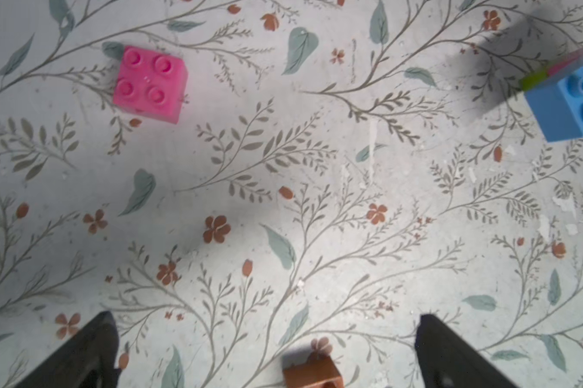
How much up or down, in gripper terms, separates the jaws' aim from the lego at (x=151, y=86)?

0.053 meters up.

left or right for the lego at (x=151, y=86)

Looks like left.

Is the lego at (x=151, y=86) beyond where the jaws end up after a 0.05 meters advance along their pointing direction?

yes

